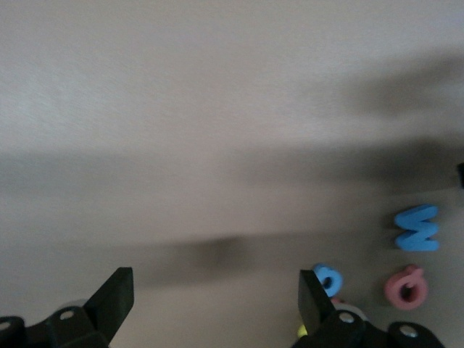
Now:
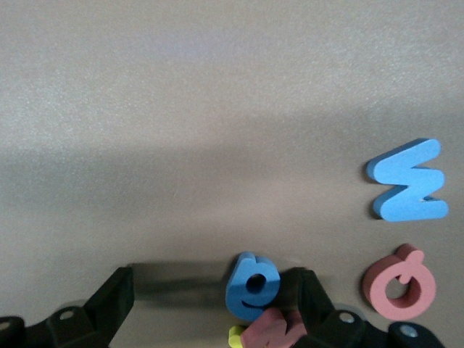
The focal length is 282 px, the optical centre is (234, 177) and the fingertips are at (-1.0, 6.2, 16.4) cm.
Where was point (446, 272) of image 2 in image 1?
[435, 283]
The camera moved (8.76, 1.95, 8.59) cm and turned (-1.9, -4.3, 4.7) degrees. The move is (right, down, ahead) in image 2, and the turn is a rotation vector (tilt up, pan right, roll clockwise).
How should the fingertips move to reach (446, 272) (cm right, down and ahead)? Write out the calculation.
Match in image 1: (435, 283)
Lens distortion: small, but the parallax is too slight for a reliable depth
Estimated depth ≈ 14.6 cm
Right of the camera = (x − centre x) × depth / focal length = (446 − 234) × 14.6 / 282 = 11.0 cm
Down from the camera = (y − centre y) × depth / focal length = (272 − 177) × 14.6 / 282 = 4.9 cm
Offset = (right, down, depth) − fingertips = (11.0, 4.9, 14.6) − (-1.0, 6.2, 16.4) = (12.0, -1.3, -1.8) cm
Is that point where the fingertips would close? no
